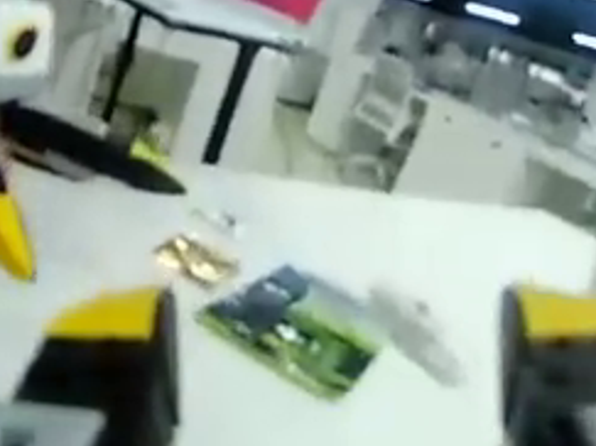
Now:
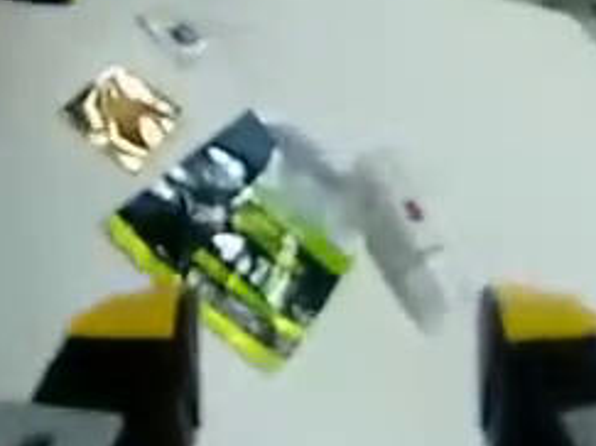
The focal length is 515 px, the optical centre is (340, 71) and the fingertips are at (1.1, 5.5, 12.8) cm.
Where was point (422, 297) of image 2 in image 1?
[440, 365]
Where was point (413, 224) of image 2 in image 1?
[423, 317]
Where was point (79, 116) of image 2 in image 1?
[163, 257]
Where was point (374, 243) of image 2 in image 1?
[396, 335]
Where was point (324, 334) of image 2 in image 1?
[366, 390]
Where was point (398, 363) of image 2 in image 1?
[427, 411]
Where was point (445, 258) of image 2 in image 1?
[452, 335]
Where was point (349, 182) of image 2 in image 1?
[369, 306]
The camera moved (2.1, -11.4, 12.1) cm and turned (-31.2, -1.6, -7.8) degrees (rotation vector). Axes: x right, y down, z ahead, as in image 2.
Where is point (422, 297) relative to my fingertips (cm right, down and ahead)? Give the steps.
Same point in image 1: (440, 365)
Lens distortion: too large to triangulate
Depth by eye ≈ 29.3 cm
Right of the camera ≈ 5.1 cm
Down from the camera ≈ 14.0 cm
From the fingertips = (right, down, depth) - fingertips = (5.1, 14.0, 29.3) - (1.1, 5.5, 12.8) = (4.0, 8.5, 16.5) cm
Would closing now pinch that exact spot? no
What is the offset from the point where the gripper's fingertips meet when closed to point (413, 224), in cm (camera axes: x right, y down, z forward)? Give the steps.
Same point in image 1: (423, 317)
Lens distortion: too large to triangulate
Depth by eye ≈ 30.9 cm
Right of the camera ≈ 4.5 cm
Down from the camera ≈ 9.6 cm
From the fingertips = (right, down, depth) - fingertips = (4.5, 9.6, 30.9) - (1.1, 5.5, 12.8) = (3.4, 4.1, 18.1) cm
Would closing now pinch that exact spot? no
